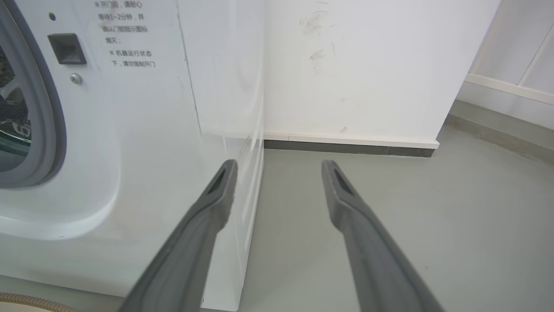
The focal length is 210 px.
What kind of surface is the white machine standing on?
A smooth grey floor

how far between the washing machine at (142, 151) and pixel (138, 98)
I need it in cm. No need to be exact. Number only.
5

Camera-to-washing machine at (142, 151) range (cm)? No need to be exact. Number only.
18

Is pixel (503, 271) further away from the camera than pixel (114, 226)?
yes

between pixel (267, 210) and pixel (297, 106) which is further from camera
pixel (297, 106)

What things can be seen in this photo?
A white front-loading machine with printed text, a white wall or panel, a grey floor, part of a hose and two grey gripper fingers.

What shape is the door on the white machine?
Round

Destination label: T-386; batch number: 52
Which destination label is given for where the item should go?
T-386

